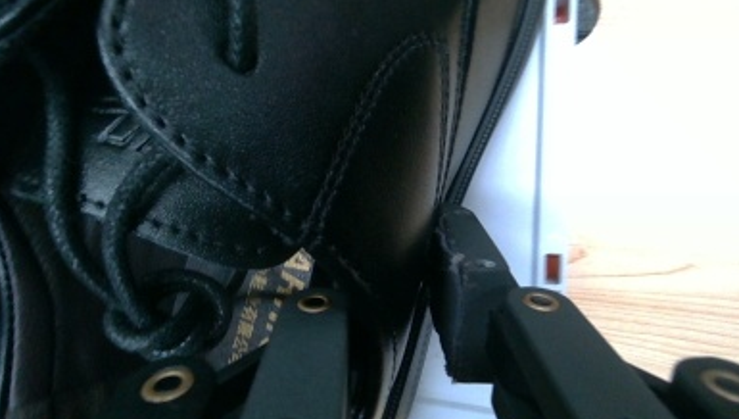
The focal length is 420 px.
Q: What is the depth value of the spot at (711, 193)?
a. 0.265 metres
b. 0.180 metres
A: a
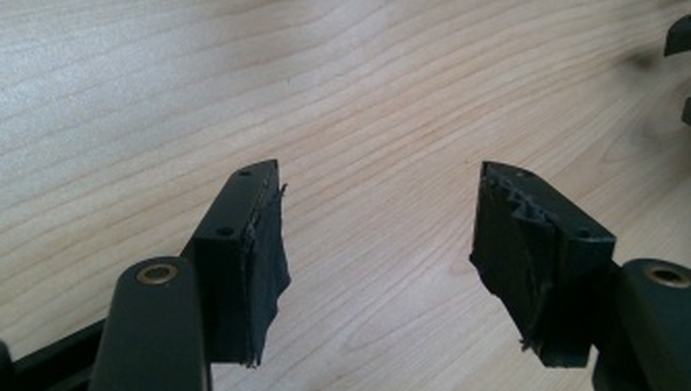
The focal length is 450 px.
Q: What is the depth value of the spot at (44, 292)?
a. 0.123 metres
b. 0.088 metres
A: a
